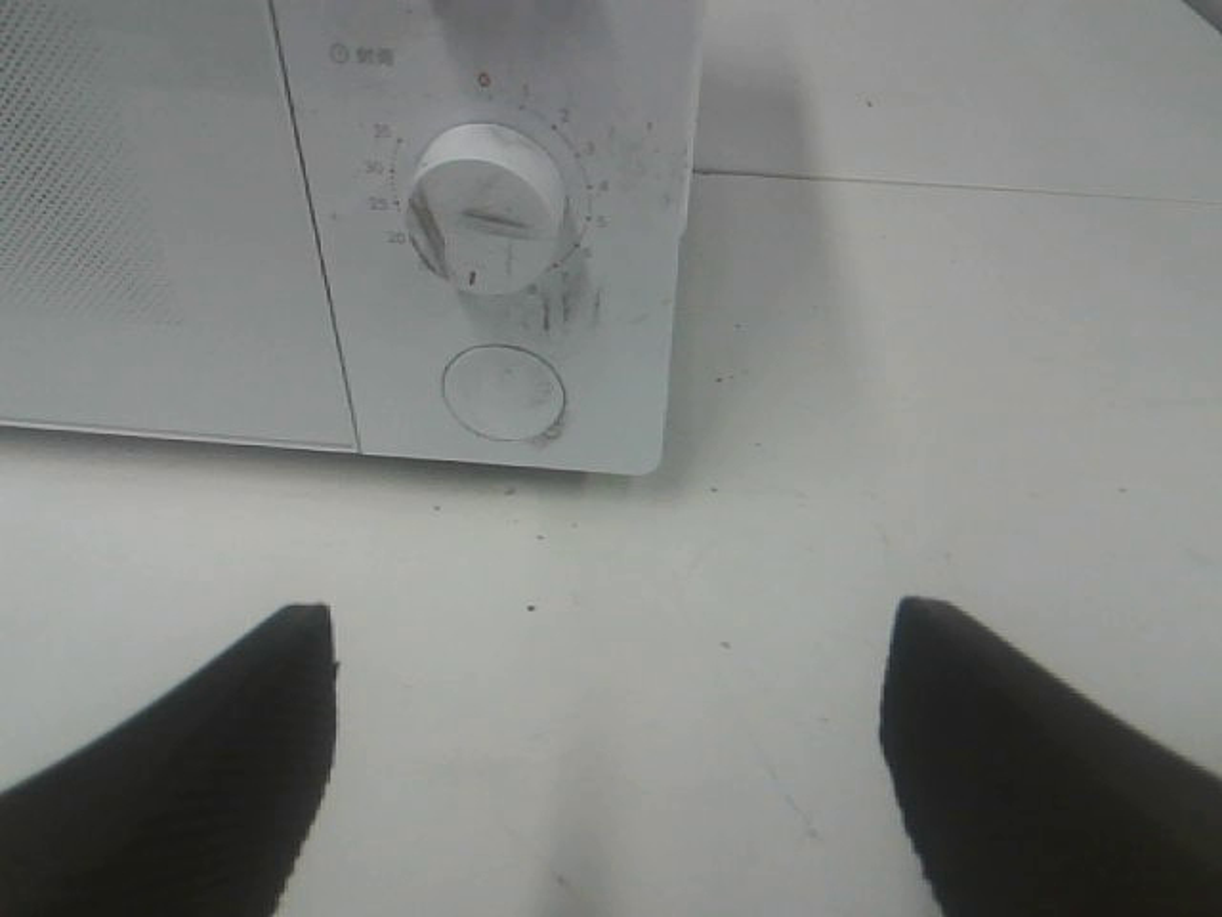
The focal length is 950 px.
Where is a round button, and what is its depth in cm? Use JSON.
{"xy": [503, 392], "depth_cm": 27.4}
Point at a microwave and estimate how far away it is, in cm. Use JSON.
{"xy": [371, 228], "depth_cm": 24.3}
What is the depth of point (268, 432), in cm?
29.3
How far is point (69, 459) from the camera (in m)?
0.31
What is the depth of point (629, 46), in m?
0.21
